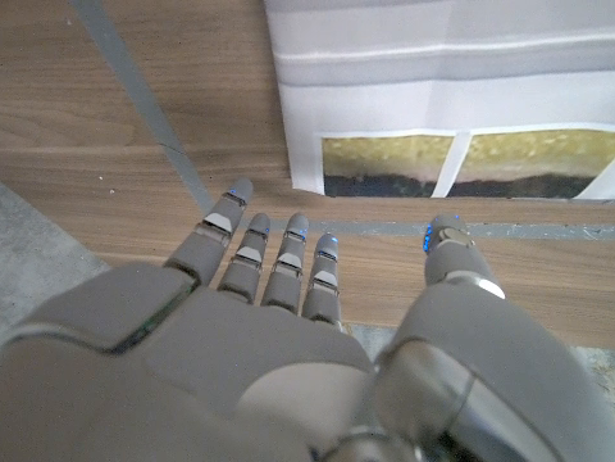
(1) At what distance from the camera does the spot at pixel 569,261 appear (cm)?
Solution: Its depth is about 26.9 cm.
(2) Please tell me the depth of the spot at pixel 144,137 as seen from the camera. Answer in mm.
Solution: Maybe 226 mm.
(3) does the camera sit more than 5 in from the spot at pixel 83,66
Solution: Yes.
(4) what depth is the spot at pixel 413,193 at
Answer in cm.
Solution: I'd estimate 20.6 cm.
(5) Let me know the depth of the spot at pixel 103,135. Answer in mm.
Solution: Maybe 229 mm.
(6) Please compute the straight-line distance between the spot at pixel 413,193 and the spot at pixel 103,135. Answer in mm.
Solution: Somewhere around 245 mm.
